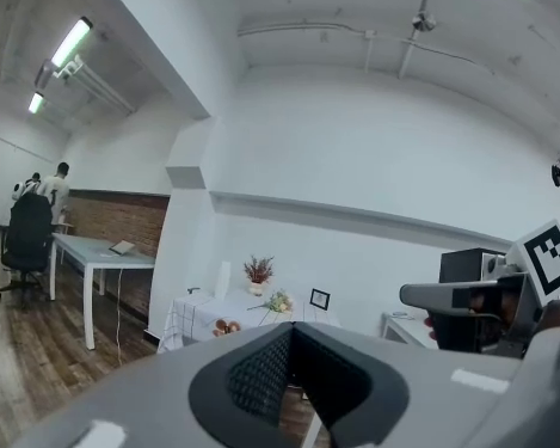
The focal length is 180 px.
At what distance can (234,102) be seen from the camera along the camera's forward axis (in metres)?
1.706

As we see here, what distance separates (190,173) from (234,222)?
0.565 m

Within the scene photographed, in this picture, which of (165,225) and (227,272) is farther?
(165,225)

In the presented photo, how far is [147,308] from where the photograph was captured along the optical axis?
5.417 ft

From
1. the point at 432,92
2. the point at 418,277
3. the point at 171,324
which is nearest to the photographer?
the point at 171,324

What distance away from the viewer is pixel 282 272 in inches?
54.82

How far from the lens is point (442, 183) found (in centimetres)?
110.5

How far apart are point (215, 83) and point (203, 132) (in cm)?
50.0

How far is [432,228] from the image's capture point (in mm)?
1197

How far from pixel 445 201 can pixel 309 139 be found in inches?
47.54

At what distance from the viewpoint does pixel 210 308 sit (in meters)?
0.745

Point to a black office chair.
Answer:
(26, 238)

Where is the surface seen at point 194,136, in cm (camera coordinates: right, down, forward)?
(-76.8, -78.0, 146.7)

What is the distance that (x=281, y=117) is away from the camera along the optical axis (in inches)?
60.12

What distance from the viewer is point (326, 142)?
1.377 m

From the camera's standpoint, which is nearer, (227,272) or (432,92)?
(227,272)

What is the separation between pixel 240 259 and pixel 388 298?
4.071ft

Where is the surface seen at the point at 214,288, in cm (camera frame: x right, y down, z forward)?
(-58.5, 56.1, 148.9)
